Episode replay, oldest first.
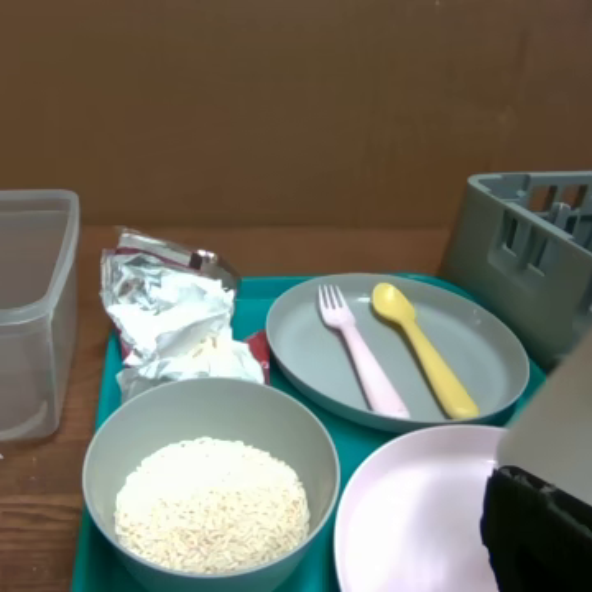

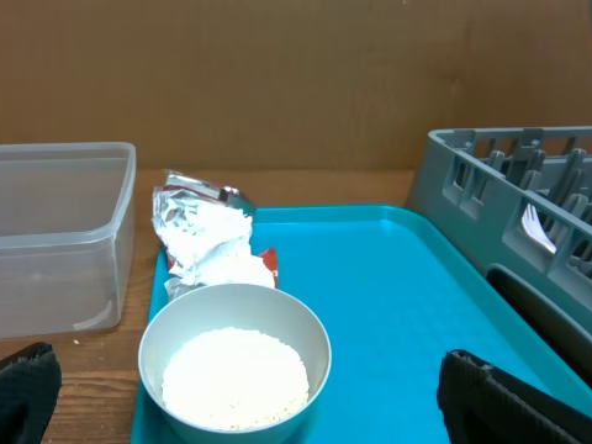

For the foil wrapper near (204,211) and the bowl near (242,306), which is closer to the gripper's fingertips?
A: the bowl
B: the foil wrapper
A
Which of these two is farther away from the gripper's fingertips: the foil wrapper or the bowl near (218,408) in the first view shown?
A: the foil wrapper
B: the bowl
A
